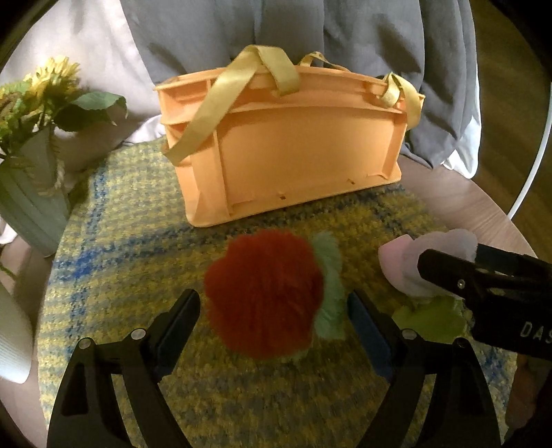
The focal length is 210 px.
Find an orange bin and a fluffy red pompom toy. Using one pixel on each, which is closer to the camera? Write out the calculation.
Orange bin: at (330, 137), depth: about 18.8 cm
Fluffy red pompom toy: at (265, 289), depth: about 9.7 cm
Comparison: 9.7 < 18.8
Closer to the camera: fluffy red pompom toy
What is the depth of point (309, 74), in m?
0.127
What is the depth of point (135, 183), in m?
0.259
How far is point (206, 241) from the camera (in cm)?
19.4
